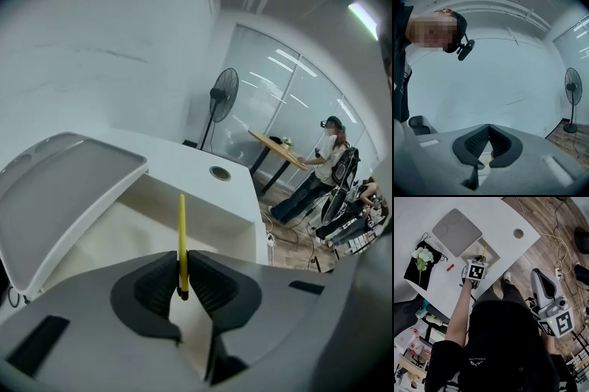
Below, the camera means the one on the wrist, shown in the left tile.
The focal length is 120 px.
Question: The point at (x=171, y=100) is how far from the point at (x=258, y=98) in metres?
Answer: They're about 1.39 m apart.

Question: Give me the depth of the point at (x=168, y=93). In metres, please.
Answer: Close to 0.71 m.

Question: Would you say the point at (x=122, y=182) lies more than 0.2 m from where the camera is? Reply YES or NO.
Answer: NO.

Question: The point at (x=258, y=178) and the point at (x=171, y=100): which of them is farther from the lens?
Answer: The point at (x=258, y=178), it's more distant.

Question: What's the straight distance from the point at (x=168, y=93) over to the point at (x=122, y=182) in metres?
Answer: About 1.00 m, straight-line.

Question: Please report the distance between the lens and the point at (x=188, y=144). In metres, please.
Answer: The depth is 1.93 m.

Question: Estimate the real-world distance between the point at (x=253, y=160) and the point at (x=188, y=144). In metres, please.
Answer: I'd say 1.20 m.

